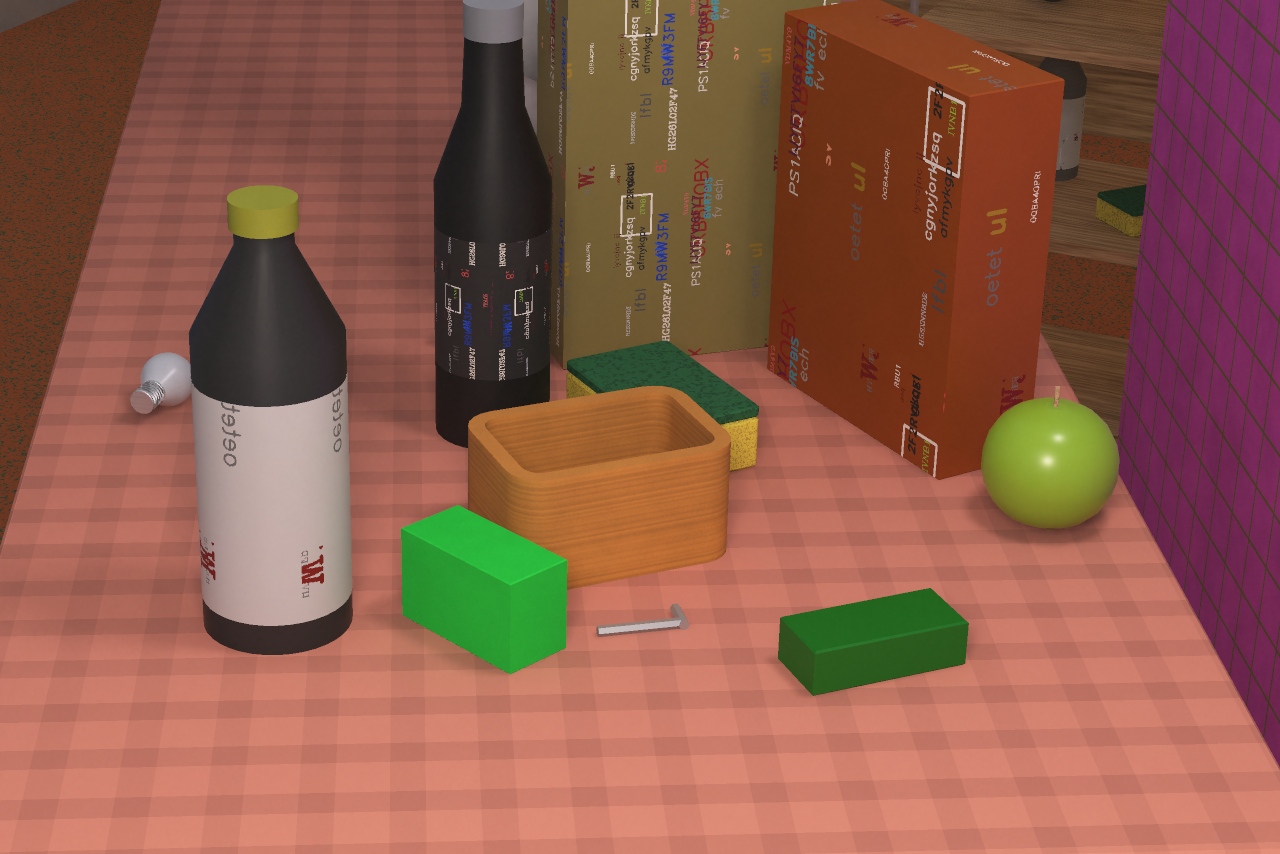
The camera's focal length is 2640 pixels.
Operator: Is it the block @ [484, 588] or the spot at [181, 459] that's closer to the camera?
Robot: block @ [484, 588]
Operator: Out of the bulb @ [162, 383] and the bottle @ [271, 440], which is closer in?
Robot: bottle
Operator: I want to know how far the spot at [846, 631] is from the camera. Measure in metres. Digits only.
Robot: 1.162
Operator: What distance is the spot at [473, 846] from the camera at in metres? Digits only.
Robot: 1.045
